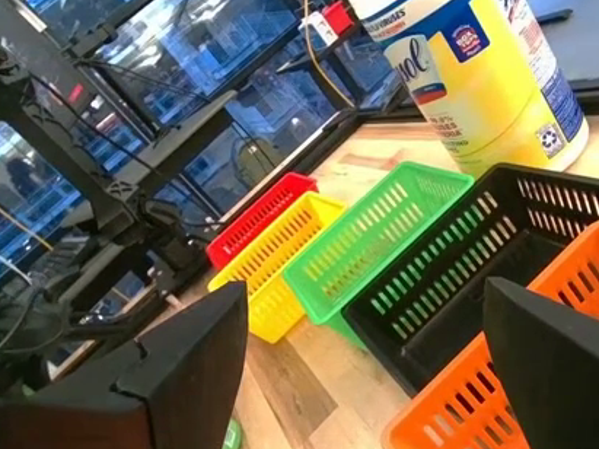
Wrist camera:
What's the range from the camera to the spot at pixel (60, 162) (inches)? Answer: 25.8 in
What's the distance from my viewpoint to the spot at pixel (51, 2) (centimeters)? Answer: 304.4 cm
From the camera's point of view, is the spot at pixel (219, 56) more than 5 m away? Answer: no
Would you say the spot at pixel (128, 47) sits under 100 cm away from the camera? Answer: no
